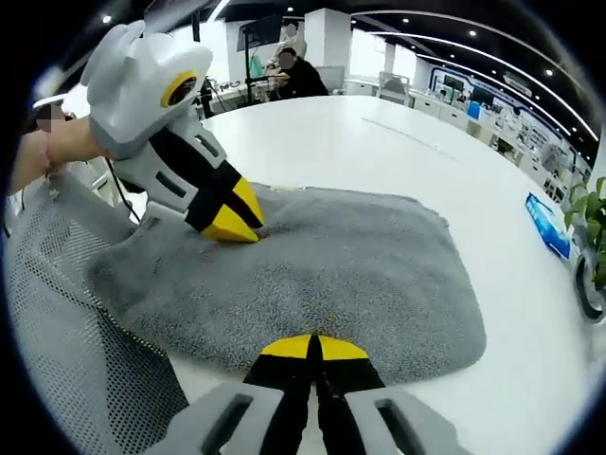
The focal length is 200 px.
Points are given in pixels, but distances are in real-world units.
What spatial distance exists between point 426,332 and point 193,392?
0.543ft

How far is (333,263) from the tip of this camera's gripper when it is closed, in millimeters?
45

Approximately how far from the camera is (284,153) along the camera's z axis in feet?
1.00

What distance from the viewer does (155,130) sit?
9.3 centimetres

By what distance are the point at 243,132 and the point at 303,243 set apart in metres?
0.38

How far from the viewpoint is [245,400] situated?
5.0 cm

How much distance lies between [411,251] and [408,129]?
0.50m

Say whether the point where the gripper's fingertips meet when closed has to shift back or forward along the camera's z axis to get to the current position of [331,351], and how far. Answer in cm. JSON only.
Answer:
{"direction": "back", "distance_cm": 4.2}

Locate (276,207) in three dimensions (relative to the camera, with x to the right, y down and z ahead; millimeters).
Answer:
(-34, -33, 192)

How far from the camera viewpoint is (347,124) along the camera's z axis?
17.25 inches

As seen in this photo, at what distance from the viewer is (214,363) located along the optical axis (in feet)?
0.33

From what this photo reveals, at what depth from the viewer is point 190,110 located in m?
0.12

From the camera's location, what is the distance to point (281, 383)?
61 millimetres

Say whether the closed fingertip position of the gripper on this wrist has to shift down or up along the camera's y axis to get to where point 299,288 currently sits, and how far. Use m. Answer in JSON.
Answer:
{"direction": "up", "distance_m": 0.022}

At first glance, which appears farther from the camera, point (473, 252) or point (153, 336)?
point (473, 252)

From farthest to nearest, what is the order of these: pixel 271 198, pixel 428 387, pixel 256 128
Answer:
pixel 256 128, pixel 271 198, pixel 428 387

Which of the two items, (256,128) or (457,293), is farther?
(256,128)

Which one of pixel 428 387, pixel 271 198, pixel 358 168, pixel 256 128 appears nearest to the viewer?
pixel 428 387

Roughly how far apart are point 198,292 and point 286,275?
70 millimetres

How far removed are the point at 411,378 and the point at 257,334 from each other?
105 millimetres

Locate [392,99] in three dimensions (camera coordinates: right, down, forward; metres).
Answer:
(1.070, -1.862, 1.976)

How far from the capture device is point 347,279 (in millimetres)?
140

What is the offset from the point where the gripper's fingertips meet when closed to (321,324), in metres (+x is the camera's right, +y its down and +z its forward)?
(-0.005, -0.002, -0.010)

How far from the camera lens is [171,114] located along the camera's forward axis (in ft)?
0.31

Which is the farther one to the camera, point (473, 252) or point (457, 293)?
point (473, 252)

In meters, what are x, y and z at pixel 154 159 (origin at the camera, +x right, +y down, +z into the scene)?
(-0.106, -0.055, 0.096)

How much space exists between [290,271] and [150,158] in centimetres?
13.1
